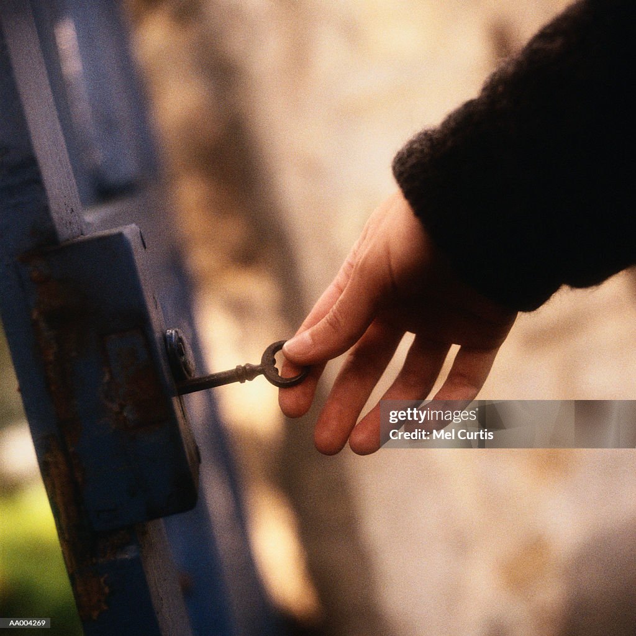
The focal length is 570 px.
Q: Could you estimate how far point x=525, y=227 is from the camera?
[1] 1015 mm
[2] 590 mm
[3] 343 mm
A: 3
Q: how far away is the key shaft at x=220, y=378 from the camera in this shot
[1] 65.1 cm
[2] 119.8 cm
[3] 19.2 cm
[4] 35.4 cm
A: 4
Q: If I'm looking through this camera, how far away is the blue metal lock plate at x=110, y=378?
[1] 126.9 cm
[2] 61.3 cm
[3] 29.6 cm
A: 3
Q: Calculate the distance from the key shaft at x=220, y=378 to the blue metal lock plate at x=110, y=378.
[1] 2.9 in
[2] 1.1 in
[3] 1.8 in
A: 1
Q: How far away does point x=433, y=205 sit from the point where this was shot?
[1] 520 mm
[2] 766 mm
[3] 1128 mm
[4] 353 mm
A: 4
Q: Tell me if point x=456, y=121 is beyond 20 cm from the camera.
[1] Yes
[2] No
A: 1
